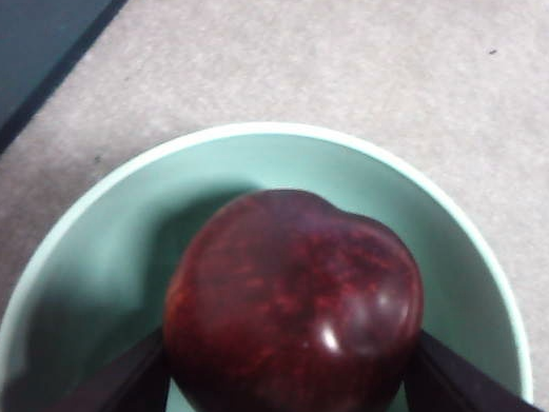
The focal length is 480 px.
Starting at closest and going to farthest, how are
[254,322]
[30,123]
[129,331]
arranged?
[254,322], [129,331], [30,123]

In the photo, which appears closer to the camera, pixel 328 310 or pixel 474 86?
pixel 328 310

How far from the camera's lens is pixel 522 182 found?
20.3 centimetres

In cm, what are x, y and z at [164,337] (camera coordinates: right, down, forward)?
(-2.5, 3.0, 11.0)

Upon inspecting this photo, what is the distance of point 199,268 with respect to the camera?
104 millimetres

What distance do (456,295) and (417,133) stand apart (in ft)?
0.30

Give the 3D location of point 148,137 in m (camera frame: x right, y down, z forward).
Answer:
(-0.047, -0.026, 0.182)

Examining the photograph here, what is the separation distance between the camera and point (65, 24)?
187 mm

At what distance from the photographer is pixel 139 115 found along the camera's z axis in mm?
184

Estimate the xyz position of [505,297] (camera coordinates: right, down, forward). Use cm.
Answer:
(5.9, 2.4, 12.2)

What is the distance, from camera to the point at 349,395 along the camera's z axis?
9.8cm

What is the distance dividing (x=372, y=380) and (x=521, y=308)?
114 mm

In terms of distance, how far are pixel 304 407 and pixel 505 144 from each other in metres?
0.16

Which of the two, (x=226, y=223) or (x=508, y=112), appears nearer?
(x=226, y=223)

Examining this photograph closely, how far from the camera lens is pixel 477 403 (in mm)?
81

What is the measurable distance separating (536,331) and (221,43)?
170 millimetres

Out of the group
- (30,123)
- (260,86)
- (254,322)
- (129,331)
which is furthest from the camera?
(260,86)

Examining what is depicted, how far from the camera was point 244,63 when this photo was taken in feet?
0.66

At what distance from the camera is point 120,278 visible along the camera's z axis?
135mm

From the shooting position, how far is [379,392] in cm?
10.1

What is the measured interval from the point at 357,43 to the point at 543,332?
0.465 feet

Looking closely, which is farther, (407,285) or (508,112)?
(508,112)

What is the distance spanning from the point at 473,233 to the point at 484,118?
0.10m
